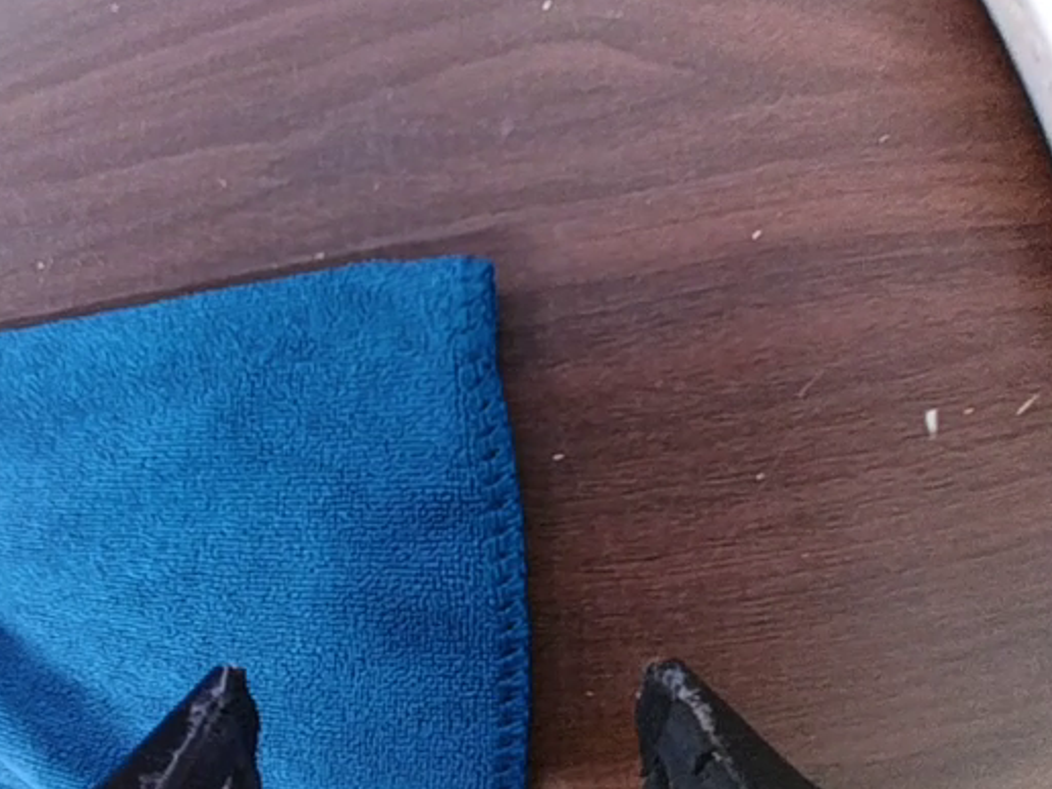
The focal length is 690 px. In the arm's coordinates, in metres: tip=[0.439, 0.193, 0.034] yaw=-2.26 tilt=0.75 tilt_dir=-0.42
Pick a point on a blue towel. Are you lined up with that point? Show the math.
Blue towel: pixel (39, 524)
Spot straight below the gripper: (472, 678)
Offset right in the picture ~ -0.100 m
Offset up in the picture ~ 0.025 m
Picture right, in the arm's axes = (cos(yaw), sin(yaw)) = (cos(-2.26), sin(-2.26)) = (-0.636, -0.772)
Picture up, in the arm's axes = (-sin(yaw), cos(yaw)) = (0.772, -0.636)
Move = offset right * picture right + offset up * picture up = -0.100 * (-0.636, -0.772) + 0.025 * (0.772, -0.636) = (0.083, 0.061) m
New position = tip + move = (0.439, 0.193) + (0.083, 0.061) = (0.522, 0.254) m
Length of the move = sqrt(0.083**2 + 0.061**2) = 0.103 m
Lined up (within 0.02 m)? 0.103 >= 0.02, so no
